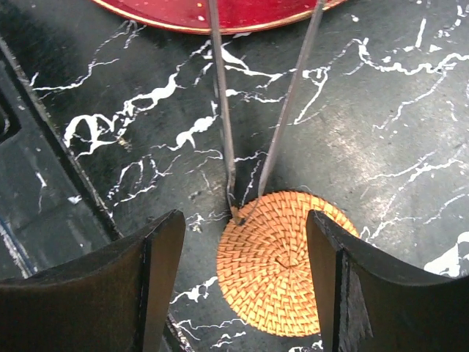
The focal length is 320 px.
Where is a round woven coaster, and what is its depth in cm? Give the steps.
Pixel: (262, 257)
Edge pixels: (253, 325), (307, 194)
Size in the image = √((307 - 253)² + (325 - 194)²) = 142 px
Real size ≈ 9.7 cm
Depth = focal length × real size / size in the image = 320 × 9.7 / 142 = 21.9 cm
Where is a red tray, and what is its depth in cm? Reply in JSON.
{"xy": [264, 16], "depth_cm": 19.8}
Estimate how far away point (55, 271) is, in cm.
7.7
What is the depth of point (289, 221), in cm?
20.5
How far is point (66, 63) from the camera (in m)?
0.213
